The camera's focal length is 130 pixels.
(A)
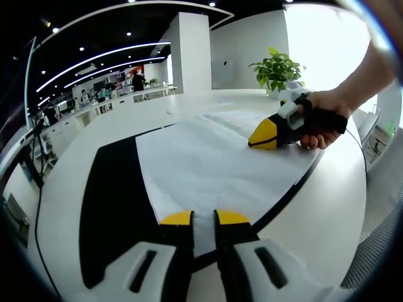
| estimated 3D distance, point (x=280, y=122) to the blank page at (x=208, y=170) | 5.2 in |
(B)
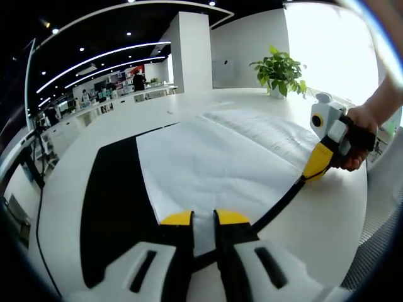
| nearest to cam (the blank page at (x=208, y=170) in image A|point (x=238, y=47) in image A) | the blank page at (x=208, y=170) in image A |
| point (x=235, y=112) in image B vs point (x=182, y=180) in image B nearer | point (x=182, y=180) in image B |
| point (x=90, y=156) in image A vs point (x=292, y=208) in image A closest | point (x=292, y=208) in image A |
